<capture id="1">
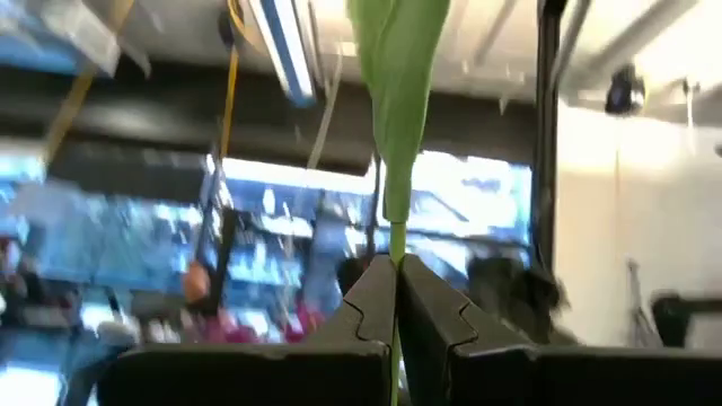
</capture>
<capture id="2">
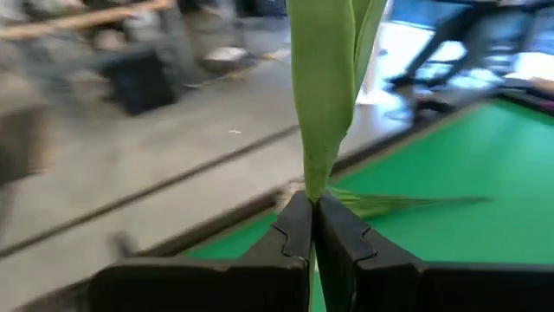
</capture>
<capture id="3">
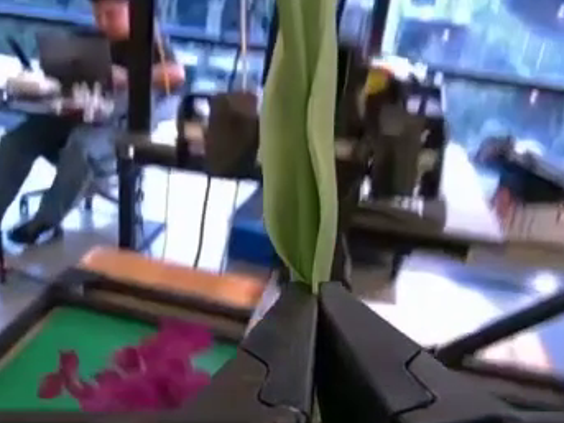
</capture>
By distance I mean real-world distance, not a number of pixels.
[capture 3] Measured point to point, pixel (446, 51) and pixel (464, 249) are 8.9ft apart.
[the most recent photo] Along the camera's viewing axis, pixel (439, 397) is 0.2ft out.
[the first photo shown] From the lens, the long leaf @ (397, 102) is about 0.3ft away.
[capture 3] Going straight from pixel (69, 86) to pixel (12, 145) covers 1.6ft.
